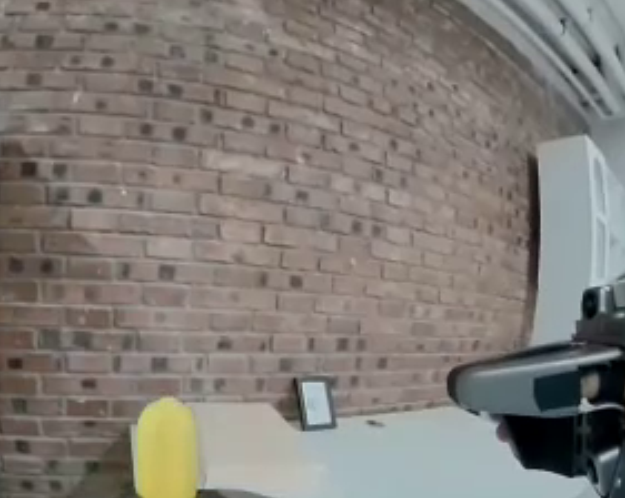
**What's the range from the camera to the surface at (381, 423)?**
101.0cm

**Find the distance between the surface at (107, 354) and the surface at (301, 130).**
80.5cm

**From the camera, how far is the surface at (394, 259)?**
116.5cm

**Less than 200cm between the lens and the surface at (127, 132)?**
Yes

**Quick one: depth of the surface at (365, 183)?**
111.3cm

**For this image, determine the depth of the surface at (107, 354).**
65.5cm

